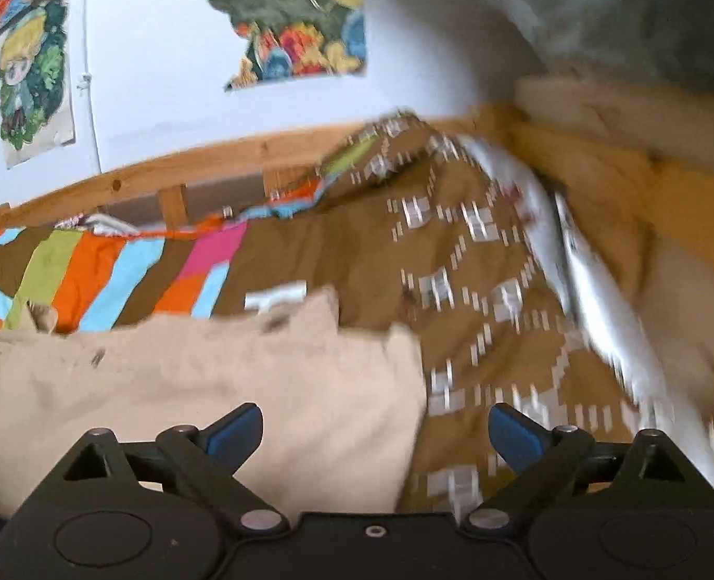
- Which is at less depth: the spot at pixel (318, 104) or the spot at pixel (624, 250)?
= spot at pixel (624, 250)
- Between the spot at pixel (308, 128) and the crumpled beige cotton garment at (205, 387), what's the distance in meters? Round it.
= 0.41
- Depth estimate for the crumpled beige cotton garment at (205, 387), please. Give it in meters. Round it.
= 0.29
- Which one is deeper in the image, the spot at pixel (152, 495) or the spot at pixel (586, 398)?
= spot at pixel (586, 398)
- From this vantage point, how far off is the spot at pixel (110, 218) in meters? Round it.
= 0.60
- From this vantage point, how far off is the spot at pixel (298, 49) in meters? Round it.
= 0.54
